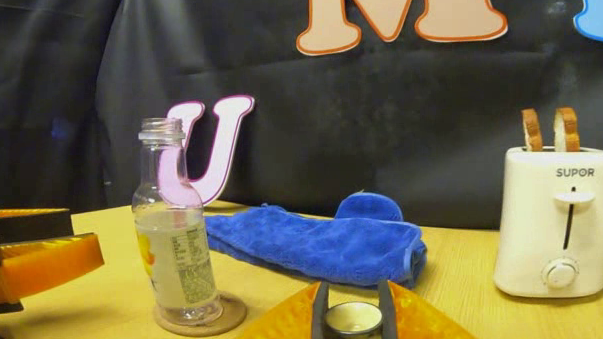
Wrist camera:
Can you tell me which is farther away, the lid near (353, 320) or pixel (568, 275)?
pixel (568, 275)
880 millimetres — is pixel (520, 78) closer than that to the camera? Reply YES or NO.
YES
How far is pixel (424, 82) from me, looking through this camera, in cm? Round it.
about 50 centimetres
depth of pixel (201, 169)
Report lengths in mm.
about 784 millimetres
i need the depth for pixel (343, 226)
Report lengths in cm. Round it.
about 43 centimetres
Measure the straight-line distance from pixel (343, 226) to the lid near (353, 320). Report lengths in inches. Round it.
about 12 inches
